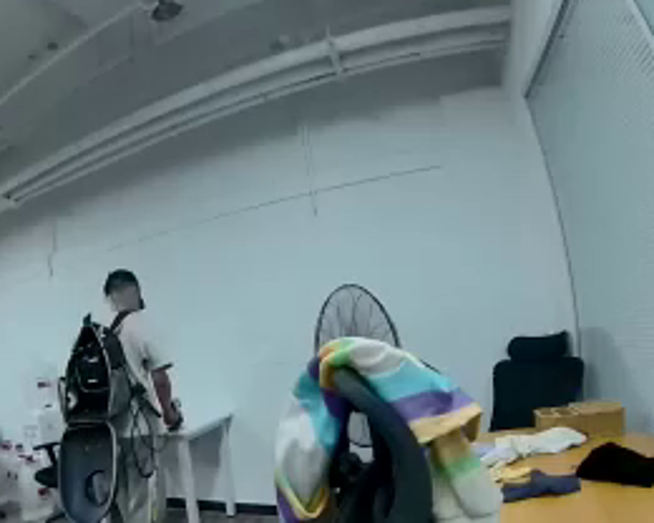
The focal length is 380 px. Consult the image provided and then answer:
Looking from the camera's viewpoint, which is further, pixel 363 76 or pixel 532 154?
pixel 363 76

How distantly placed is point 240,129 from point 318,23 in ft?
2.99

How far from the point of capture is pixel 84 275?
9.132 feet

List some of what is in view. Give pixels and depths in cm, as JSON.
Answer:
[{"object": "garment", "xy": [426, 403], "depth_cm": 33.1}]

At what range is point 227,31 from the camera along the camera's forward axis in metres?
2.59

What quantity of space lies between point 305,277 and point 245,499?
1553mm

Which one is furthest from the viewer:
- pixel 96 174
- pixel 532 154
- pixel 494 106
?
pixel 96 174

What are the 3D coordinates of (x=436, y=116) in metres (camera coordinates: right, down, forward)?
(0.709, -0.935, 2.460)

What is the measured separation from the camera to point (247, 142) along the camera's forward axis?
2.69 m

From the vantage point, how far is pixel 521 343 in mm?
2022

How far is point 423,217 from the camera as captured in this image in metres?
2.35

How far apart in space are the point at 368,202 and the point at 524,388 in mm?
1400

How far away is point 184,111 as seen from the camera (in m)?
2.31

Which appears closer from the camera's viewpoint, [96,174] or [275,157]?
[275,157]

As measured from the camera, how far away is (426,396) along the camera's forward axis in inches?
13.23

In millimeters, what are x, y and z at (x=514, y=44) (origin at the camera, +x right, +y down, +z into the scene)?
(1073, -1248, 2039)

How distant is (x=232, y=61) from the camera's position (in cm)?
257.2

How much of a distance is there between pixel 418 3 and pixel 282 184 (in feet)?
4.96
